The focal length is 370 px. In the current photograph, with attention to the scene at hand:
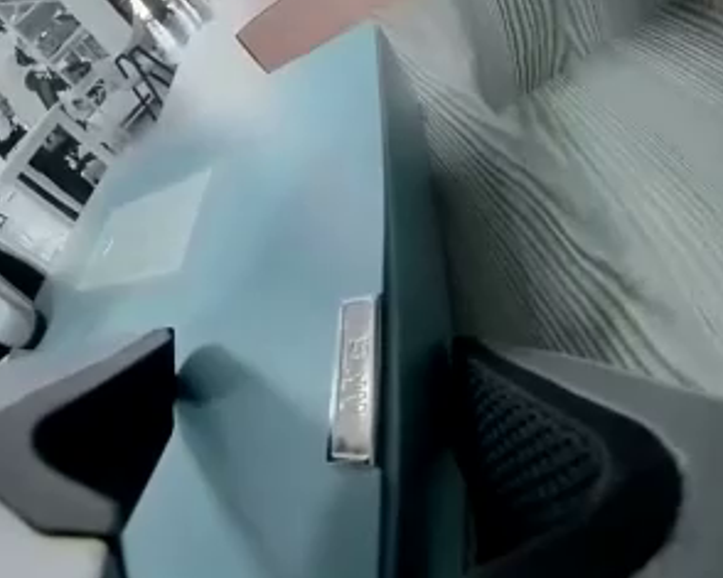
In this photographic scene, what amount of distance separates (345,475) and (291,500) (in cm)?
1.6

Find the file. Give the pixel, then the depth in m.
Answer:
(259,352), 0.109 m

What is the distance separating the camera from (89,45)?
90.18 inches

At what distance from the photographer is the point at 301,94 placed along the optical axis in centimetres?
13.7

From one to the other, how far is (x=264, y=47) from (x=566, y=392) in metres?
0.34

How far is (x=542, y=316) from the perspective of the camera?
0.13 meters

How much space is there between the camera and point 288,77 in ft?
0.49

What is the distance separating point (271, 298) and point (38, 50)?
12.029 ft

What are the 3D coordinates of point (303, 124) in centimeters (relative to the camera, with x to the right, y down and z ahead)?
(-2.2, -6.2, 13.1)

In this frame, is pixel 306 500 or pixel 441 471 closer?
pixel 306 500

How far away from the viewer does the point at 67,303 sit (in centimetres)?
16.2

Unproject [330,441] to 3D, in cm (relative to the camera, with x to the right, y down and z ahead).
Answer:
(-0.7, 3.6, 9.1)

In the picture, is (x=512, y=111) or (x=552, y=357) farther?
(x=512, y=111)

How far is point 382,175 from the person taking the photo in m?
0.11

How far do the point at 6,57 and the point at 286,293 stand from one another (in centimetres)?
423.4

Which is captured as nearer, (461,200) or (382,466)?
(382,466)

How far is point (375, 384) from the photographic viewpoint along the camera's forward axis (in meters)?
0.09

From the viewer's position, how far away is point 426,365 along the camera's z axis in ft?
0.38
